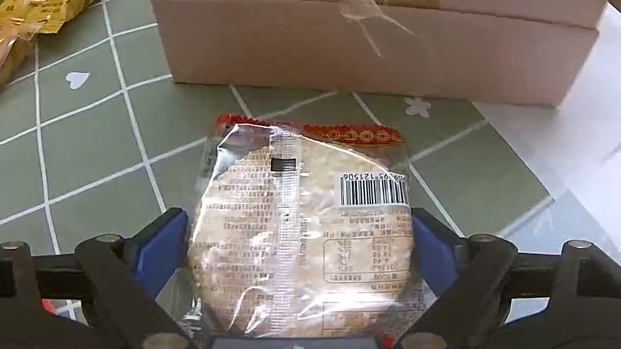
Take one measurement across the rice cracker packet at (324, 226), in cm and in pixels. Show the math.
Physical span ≈ 6.4 cm
Edge pixels: (192, 226), (411, 226)
Span in the image = 411 - 192 = 219 px
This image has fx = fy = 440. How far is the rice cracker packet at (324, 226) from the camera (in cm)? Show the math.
Depth = focal length · physical span / span in the image = 440 · 6.4 / 219 = 12.9 cm
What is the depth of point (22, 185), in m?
0.17
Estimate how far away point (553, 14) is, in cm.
15.7
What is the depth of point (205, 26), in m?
0.18
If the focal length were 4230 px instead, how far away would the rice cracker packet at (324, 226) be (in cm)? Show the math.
Depth = focal length · physical span / span in the image = 4230 · 6.4 / 219 = 123.6 cm
